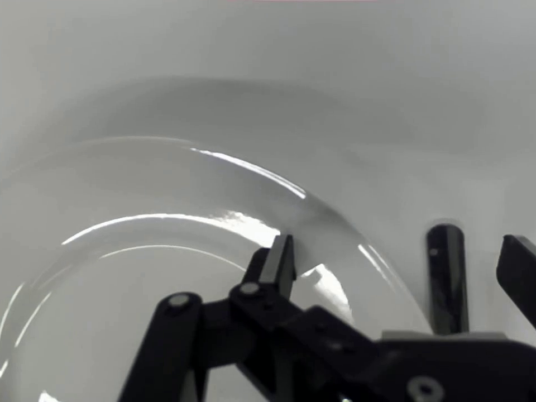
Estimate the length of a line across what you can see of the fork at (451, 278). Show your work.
Physical size ≈ 1.6 cm
Endpoints: (427, 280), (465, 277)
Size in pixels = √((465 − 427)² + (280 − 277)²) = 38 px
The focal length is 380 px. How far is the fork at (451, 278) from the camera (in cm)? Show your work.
Depth = focal length × physical size ÷ size in pixels = 380 × 1.6 ÷ 38 = 16.0 cm
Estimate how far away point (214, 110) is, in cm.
17.8
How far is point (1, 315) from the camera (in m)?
0.191
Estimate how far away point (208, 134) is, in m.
0.179
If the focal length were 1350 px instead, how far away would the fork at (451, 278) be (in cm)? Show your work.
Depth = focal length × physical size ÷ size in pixels = 1350 × 1.6 ÷ 38 = 56.8 cm
